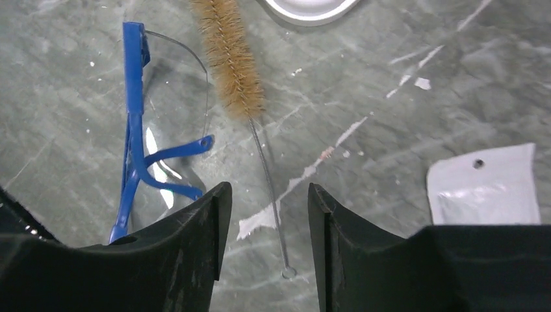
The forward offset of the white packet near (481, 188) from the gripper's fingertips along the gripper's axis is 0.4 in.
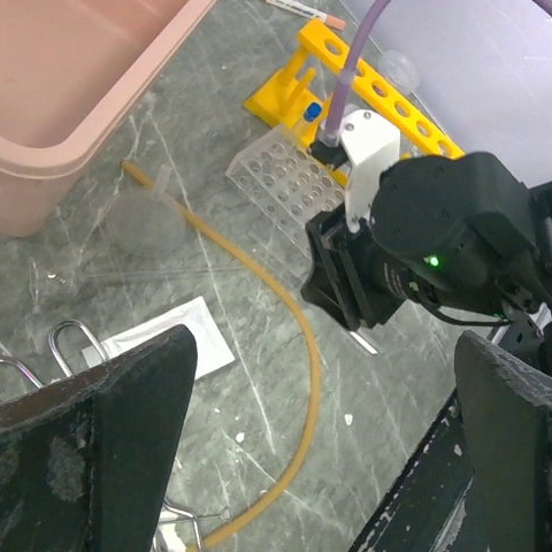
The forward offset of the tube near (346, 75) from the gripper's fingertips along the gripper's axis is 9.4 in.
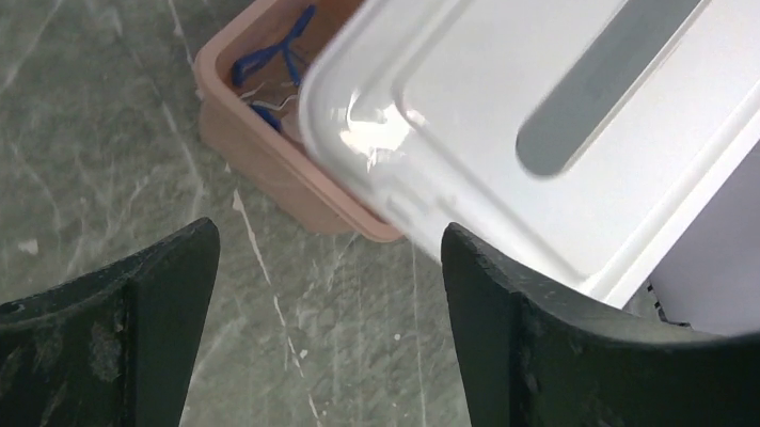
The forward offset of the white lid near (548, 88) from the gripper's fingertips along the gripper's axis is 3.4 in.
